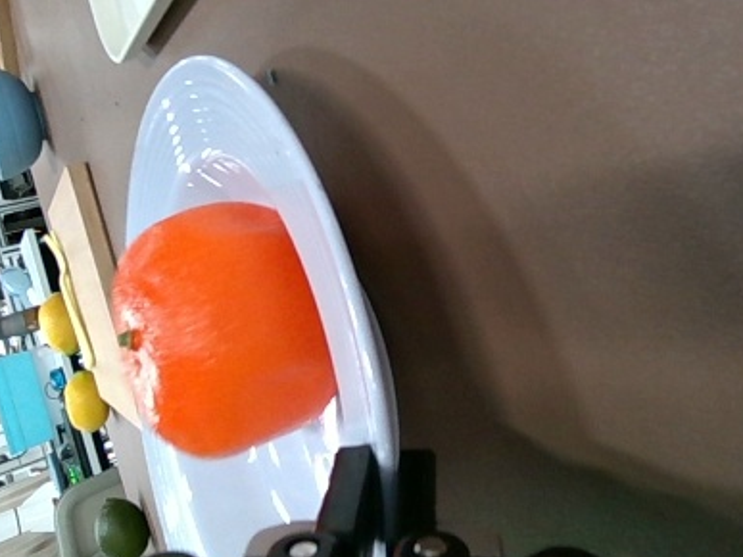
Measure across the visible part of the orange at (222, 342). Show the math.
True size ≈ 6.3 cm
Opposite edges: (177, 215), (257, 441)
Apparent size = √((257 − 177)² + (441 − 215)²) = 240 px
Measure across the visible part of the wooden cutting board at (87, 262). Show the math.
True size ≈ 24.3 cm
Opposite edges: (61, 174), (136, 424)
Apparent size = √((136 − 61)² + (424 − 174)²) = 261 px
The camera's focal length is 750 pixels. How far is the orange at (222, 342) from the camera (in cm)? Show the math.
Distance = focal length × true size ÷ apparent size = 750 × 6.3 ÷ 240 = 19.7 cm
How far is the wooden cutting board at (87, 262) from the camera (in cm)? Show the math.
Distance = focal length × true size ÷ apparent size = 750 × 24.3 ÷ 261 = 69.8 cm
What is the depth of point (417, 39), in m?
0.166
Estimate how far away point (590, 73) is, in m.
0.125
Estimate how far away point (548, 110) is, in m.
0.136
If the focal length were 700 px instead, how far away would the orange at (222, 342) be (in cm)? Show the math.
Distance = focal length × true size ÷ apparent size = 700 × 6.3 ÷ 240 = 18.4 cm
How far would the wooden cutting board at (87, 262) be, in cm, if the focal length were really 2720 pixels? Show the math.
Distance = focal length × true size ÷ apparent size = 2720 × 24.3 ÷ 261 = 253.2 cm
